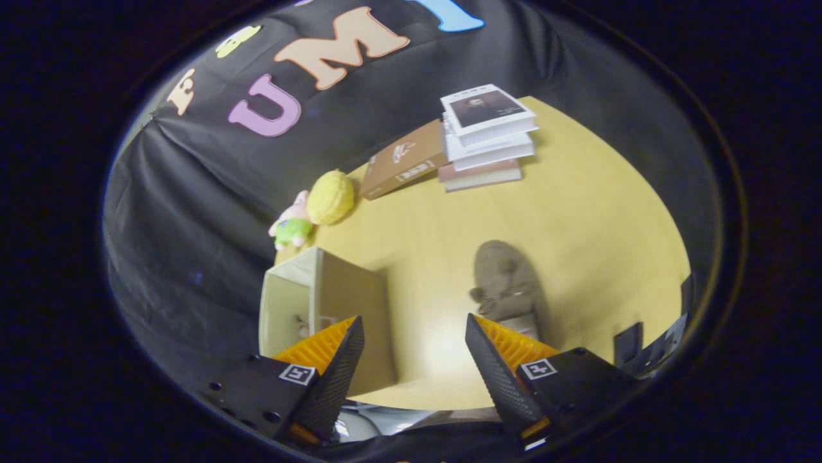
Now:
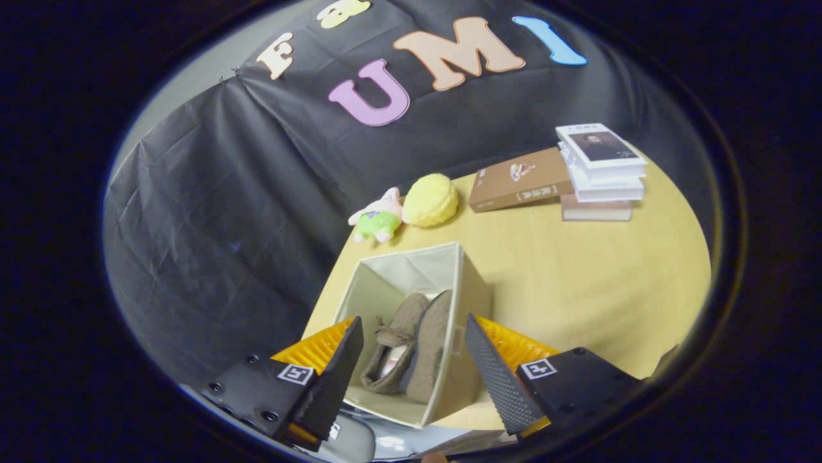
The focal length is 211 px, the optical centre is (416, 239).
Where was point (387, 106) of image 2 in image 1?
[281, 115]
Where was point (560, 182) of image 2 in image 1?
[434, 155]
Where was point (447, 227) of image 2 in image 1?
[349, 220]
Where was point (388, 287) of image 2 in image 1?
[301, 288]
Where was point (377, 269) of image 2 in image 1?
[284, 276]
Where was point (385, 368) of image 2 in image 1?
hidden
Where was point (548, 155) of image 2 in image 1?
[427, 130]
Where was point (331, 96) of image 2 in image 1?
[231, 118]
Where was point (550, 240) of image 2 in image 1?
[433, 216]
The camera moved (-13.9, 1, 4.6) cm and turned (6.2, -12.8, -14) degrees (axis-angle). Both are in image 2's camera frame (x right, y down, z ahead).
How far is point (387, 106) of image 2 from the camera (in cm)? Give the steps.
Match in image 1: (281, 115)
Lens distortion: too large to triangulate
Depth: about 67.8 cm
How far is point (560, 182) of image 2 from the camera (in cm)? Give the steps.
Match in image 1: (434, 155)
Lens distortion: too large to triangulate
Depth: about 36.5 cm
